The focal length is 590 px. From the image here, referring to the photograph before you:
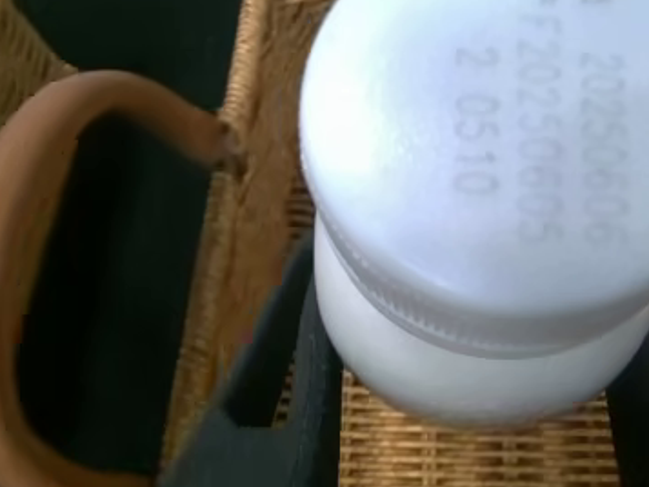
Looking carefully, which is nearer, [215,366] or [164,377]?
[215,366]

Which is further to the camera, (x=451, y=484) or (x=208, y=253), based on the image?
(x=451, y=484)

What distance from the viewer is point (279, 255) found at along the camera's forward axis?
24.2 cm

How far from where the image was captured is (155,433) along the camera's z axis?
233mm

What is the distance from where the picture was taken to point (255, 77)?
21.4 cm

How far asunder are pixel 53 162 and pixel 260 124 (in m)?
0.092

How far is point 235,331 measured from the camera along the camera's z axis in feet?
0.630

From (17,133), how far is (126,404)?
138 mm

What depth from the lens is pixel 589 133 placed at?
6.0 centimetres

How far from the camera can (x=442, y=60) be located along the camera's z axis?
66 mm

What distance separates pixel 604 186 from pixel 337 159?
0.094ft

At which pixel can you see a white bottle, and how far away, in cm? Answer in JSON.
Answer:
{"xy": [522, 173], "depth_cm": 6.0}

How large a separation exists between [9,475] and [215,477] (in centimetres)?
5.7

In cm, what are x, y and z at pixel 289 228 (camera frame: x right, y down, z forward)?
(-1.3, -0.6, 25.7)

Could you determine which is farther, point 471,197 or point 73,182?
point 73,182

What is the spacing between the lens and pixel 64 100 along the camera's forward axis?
143 millimetres

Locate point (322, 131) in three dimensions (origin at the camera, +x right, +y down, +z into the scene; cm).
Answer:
(0.0, -1.2, 6.7)

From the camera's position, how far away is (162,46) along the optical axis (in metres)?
0.312
